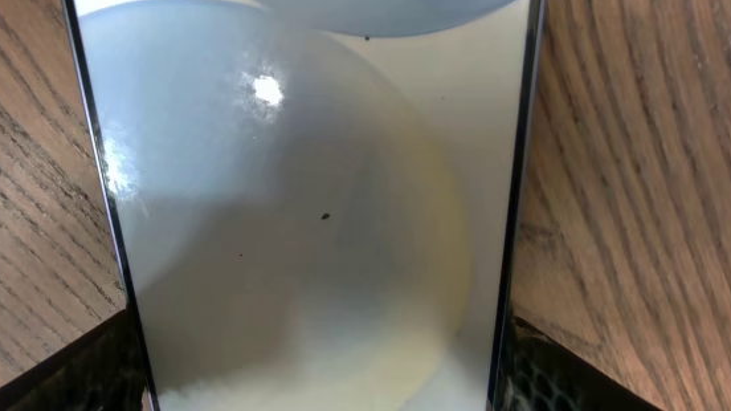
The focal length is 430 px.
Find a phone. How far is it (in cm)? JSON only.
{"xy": [307, 72], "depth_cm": 6.8}
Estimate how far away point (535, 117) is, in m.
0.084
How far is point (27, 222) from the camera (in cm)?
9.2
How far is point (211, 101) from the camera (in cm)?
6.9
